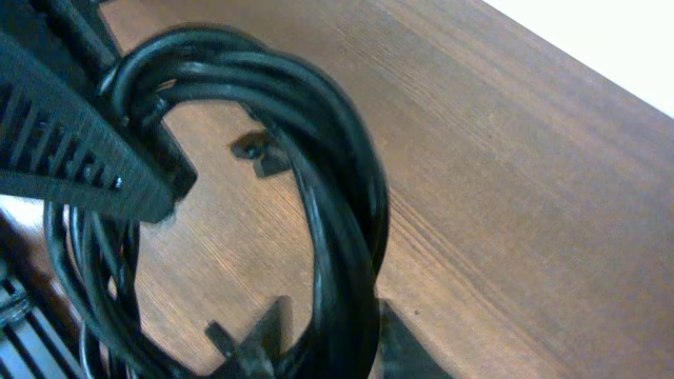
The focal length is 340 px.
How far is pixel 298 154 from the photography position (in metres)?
0.090

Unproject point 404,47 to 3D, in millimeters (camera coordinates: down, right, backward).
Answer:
(-219, 110, -528)

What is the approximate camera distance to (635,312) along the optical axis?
384mm

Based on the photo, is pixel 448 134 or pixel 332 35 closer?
pixel 448 134

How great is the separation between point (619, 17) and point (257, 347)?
63.0 cm

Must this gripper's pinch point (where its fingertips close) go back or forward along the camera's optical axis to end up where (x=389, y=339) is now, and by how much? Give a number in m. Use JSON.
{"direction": "back", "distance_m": 0.025}

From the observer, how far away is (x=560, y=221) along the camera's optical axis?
0.424 metres

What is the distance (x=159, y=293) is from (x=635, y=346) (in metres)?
0.521

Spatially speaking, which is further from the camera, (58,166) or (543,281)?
(543,281)

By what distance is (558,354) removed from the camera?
36.3cm

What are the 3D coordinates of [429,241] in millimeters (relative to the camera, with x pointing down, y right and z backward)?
(62, 113, -406)

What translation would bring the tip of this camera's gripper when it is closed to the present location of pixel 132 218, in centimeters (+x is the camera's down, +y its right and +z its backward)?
(-2.5, -6.6, -1.6)

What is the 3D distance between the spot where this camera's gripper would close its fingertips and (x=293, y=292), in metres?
0.296

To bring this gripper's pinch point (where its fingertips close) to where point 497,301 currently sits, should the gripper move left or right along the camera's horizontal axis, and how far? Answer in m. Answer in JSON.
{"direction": "right", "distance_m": 0.184}

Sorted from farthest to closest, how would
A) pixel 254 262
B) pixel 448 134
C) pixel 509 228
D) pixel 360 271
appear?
1. pixel 448 134
2. pixel 509 228
3. pixel 254 262
4. pixel 360 271

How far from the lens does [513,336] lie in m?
0.368

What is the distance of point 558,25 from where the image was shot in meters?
0.525

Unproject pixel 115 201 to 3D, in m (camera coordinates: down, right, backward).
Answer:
(0.004, -0.069, -0.107)

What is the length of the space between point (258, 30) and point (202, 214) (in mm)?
305

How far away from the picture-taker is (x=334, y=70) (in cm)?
50.4

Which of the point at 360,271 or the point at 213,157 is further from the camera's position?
the point at 213,157

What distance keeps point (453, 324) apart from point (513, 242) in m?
0.126

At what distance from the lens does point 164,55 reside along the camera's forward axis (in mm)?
99

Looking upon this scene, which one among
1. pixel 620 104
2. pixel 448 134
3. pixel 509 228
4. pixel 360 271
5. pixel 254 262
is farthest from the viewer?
pixel 620 104

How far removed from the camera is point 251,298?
372mm

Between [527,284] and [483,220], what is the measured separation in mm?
86

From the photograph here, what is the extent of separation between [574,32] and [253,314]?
23.90 inches
